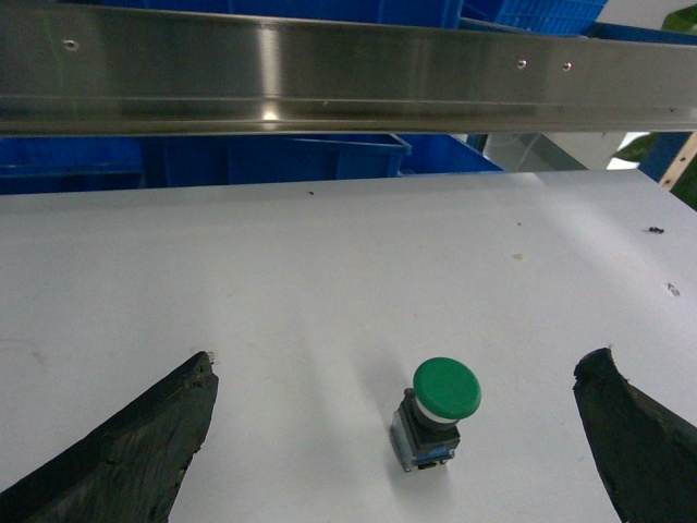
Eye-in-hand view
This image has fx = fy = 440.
sideways and vertical correction to aim the gripper at the green button at (438, 411)? right by 1.2 inches, then down by 4.0 inches
Would the green button at (438, 411) remain out ahead of the end effector after it moves 5.6 inches forward? Write 1 for yes and 0 for no. 0
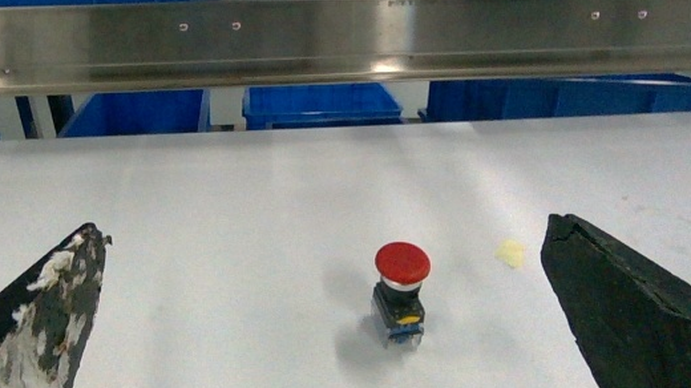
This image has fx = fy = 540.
sideways and vertical correction to aim the gripper at the red button at (400, 290)? right by 2.8 inches, then down by 8.4 inches
Would the red button at (400, 290) remain out ahead of the end effector after it moves 10 inches forward? Write 1 for yes and 0 for no. 0
